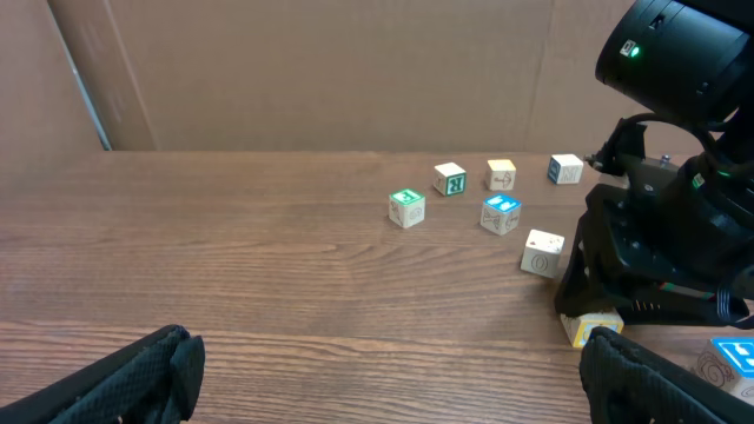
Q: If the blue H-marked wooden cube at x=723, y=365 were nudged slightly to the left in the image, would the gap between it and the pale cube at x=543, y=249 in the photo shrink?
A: yes
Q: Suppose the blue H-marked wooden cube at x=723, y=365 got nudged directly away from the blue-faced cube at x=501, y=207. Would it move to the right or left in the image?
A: right
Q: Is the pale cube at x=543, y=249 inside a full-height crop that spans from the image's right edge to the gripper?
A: yes
